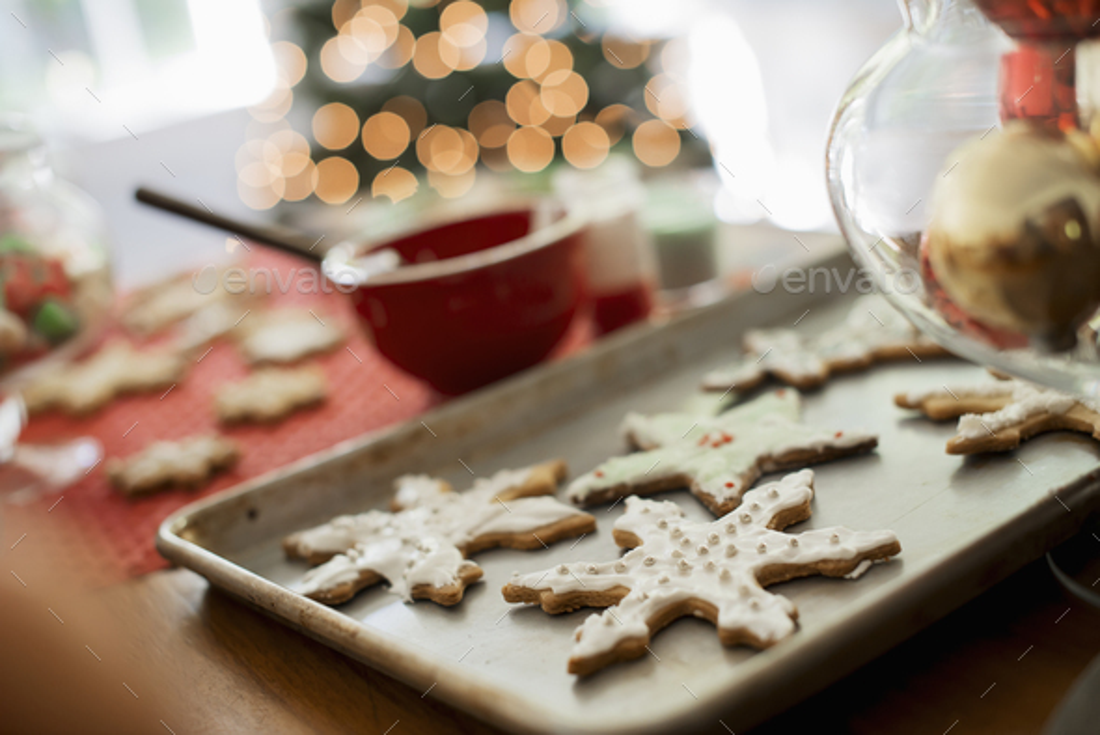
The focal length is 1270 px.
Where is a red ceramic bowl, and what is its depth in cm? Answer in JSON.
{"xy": [470, 293], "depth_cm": 55.4}
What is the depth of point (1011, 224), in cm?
32.3
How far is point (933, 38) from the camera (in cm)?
37.0
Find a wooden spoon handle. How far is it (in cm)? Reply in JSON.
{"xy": [235, 226], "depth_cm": 56.1}
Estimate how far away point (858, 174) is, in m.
0.38
